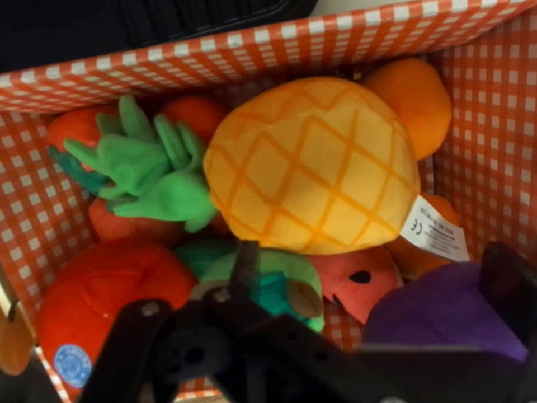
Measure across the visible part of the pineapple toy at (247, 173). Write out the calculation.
True size ≈ 15.1 cm
Opposite edges: (106, 188), (413, 156)
Size in pixels = √((413 - 106)² + (188 - 156)²) = 309 px
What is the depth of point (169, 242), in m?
0.25
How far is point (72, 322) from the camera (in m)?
0.19
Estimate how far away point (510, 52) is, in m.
0.18
